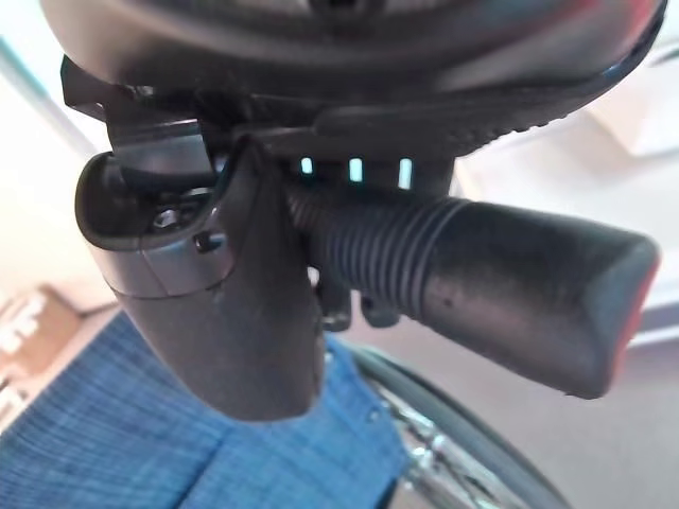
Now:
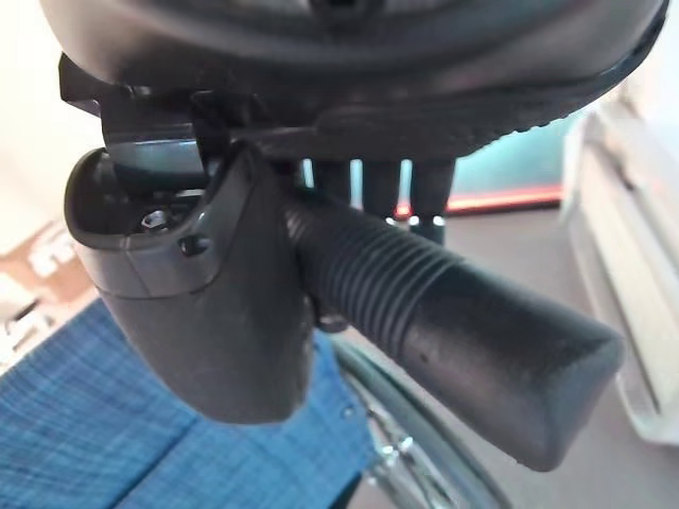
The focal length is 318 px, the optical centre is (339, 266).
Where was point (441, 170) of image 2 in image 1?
on the gripper
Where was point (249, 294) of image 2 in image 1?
on the gripper
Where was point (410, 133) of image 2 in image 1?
on the gripper
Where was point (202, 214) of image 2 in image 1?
moved
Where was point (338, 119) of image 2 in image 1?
on the gripper
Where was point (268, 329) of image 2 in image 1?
on the gripper
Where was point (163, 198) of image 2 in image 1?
on the gripper
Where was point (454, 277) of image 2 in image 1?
on the gripper
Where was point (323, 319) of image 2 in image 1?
on the gripper
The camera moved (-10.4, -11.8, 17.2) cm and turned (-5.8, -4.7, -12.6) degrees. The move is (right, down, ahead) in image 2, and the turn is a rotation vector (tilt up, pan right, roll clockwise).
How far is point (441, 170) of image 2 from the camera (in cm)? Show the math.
Same point in image 1: it moves with the camera, so can't triangulate
Depth by eye ≈ 10.8 cm
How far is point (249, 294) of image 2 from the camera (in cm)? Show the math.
Same point in image 1: it moves with the camera, so can't triangulate
Depth by eye ≈ 6.8 cm
